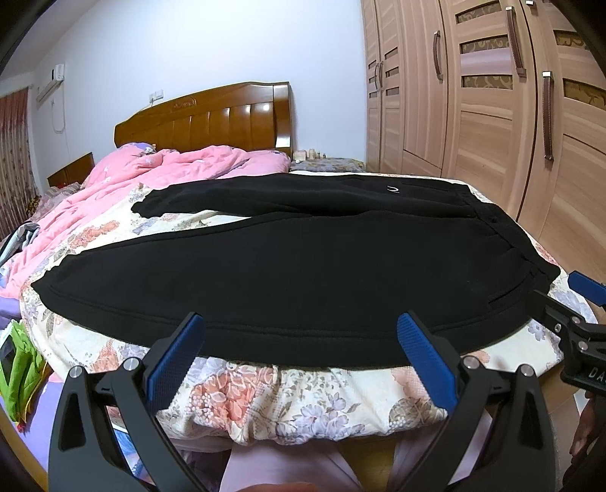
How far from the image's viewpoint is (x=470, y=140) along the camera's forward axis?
51.4cm

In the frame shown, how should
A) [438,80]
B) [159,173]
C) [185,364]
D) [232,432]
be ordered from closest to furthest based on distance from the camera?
[185,364], [232,432], [438,80], [159,173]

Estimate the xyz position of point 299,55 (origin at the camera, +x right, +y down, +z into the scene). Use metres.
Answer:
(-0.017, -1.560, 1.396)

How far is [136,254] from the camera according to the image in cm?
31.5

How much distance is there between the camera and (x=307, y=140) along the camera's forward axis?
5.915 feet

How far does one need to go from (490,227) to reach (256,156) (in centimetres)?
146.4

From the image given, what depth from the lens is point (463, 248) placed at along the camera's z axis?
0.272 metres

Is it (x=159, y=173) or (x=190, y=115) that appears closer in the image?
(x=159, y=173)

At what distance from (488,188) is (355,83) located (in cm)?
156.2

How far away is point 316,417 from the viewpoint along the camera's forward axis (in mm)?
141

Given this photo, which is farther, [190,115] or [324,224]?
[190,115]

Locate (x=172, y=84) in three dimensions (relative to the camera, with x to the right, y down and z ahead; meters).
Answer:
(-1.174, -1.498, 1.484)

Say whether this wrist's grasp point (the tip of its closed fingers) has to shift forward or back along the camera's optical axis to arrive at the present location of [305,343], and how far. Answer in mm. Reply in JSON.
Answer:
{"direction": "forward", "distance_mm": 58}

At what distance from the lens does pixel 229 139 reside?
1.628 m

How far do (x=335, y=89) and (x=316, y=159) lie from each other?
630 millimetres

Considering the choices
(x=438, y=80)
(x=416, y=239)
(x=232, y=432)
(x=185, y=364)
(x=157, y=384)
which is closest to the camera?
(x=157, y=384)

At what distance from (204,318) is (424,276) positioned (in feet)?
0.791

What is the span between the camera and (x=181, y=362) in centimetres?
7.9

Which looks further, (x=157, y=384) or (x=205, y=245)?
(x=205, y=245)

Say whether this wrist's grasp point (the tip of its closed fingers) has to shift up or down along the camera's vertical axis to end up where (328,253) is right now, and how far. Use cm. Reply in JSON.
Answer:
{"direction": "up", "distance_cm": 3.1}

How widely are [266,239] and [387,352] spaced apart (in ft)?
0.705

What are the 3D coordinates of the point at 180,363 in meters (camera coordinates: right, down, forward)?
(-0.050, 0.046, 0.078)

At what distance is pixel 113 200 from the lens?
0.746 meters

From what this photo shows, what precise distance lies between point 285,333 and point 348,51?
2.069 m

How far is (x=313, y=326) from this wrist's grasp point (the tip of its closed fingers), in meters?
0.080

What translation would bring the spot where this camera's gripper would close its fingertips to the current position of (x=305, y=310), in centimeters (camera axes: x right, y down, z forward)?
(0.4, 2.3, 8.8)

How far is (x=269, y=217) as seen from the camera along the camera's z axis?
37.8cm
